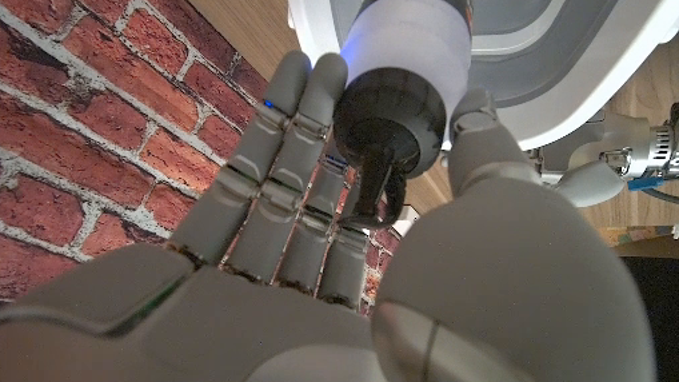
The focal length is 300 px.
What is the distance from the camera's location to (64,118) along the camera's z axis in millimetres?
380

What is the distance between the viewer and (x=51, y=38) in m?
0.384

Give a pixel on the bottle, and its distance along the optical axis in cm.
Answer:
(414, 44), 12.2 cm

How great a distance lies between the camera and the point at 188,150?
18.98 inches

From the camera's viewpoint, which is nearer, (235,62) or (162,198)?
(162,198)

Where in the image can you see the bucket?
[594, 56]

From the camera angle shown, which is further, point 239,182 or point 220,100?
point 220,100

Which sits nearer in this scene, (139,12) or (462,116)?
(462,116)

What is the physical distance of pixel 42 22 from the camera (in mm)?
380

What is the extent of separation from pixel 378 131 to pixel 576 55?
235 mm

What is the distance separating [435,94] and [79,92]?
0.482 meters

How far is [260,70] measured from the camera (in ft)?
1.920

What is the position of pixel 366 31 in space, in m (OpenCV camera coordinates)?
(0.011, -0.063, 0.134)

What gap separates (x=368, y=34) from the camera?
0.132m

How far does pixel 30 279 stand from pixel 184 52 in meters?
0.365

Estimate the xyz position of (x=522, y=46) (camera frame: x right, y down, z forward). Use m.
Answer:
(0.178, -0.129, 0.306)

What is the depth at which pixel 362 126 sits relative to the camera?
114mm

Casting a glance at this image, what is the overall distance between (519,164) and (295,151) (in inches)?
2.80

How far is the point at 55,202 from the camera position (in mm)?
355
